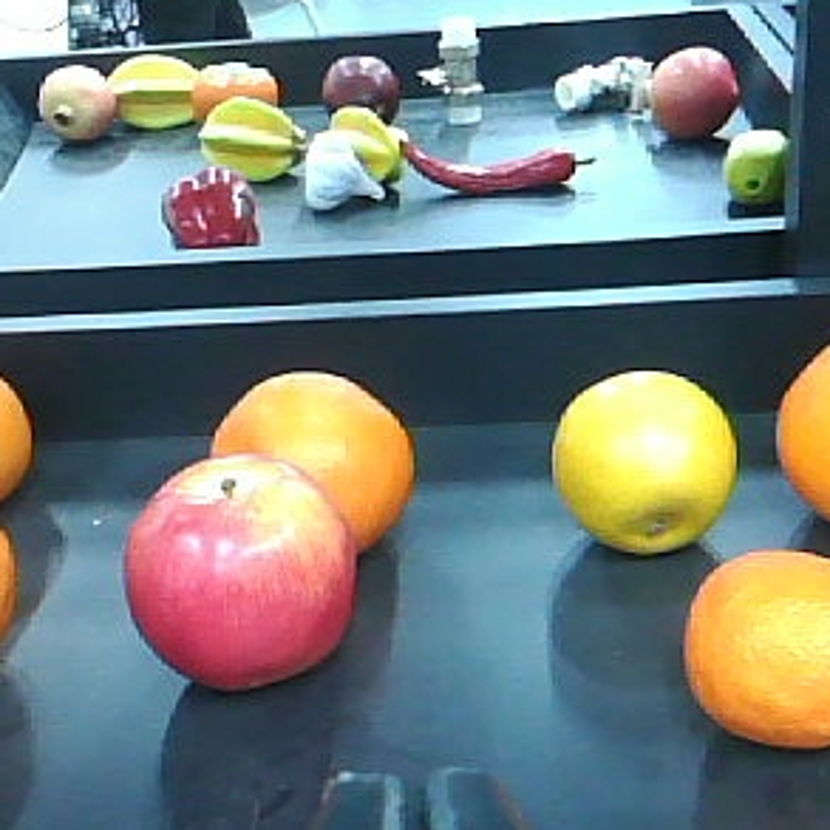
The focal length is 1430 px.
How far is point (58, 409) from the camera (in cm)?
83.2
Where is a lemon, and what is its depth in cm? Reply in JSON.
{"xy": [644, 443], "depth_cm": 63.0}
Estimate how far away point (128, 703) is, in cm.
59.9
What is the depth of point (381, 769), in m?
0.548
